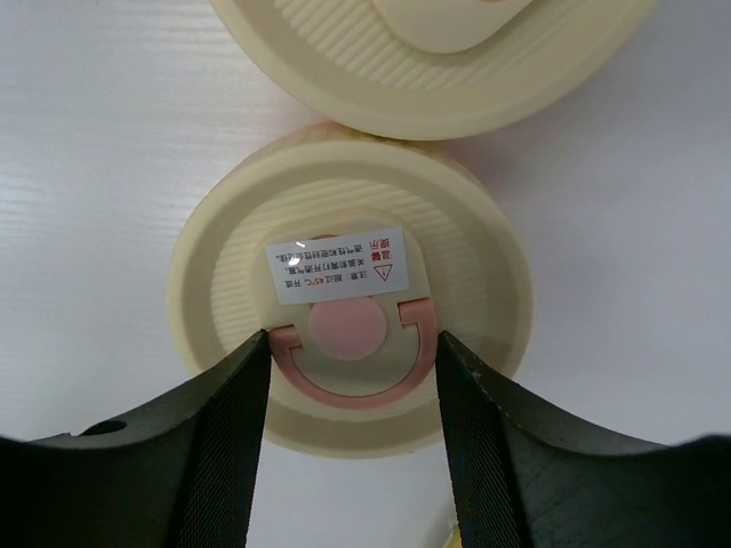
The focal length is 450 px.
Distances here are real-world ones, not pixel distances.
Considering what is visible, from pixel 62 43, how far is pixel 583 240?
218mm

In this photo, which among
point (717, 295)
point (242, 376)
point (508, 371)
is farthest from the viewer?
point (717, 295)

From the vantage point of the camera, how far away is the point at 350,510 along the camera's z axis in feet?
0.897

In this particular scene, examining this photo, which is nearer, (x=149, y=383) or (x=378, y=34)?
(x=378, y=34)

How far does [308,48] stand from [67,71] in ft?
0.385

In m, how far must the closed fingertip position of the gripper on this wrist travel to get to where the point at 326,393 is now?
0.020

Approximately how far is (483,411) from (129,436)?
63mm

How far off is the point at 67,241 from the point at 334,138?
5.93 inches

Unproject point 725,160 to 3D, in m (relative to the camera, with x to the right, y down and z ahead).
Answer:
(0.142, -0.046, 0.175)

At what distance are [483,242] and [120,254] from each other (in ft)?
0.527

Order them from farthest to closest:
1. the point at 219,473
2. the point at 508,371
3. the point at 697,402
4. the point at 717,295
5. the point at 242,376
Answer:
1. the point at 697,402
2. the point at 717,295
3. the point at 508,371
4. the point at 242,376
5. the point at 219,473

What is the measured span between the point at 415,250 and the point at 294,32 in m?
0.063

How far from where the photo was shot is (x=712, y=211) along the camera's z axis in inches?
7.25

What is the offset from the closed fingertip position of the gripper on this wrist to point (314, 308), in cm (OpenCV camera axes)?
(-1.1, -1.1, -1.5)

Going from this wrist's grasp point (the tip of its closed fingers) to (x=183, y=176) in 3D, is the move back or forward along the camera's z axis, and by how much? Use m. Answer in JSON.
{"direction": "forward", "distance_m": 0.034}

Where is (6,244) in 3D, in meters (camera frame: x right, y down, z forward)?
(-0.162, -0.015, 0.199)

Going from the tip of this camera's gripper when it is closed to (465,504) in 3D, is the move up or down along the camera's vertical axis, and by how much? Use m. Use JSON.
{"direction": "down", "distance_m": 0.034}

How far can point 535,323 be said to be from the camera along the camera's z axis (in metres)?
0.210

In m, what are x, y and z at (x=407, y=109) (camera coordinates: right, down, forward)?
(0.010, -0.041, 0.109)

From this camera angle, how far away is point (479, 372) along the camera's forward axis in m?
0.105

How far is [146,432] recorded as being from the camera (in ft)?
0.225

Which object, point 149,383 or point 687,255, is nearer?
point 687,255

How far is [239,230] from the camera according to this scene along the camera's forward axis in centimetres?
12.9

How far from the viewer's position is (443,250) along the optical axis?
0.430ft

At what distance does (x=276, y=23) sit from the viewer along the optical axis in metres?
0.104

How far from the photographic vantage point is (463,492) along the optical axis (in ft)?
0.354

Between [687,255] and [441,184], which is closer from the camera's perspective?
[441,184]
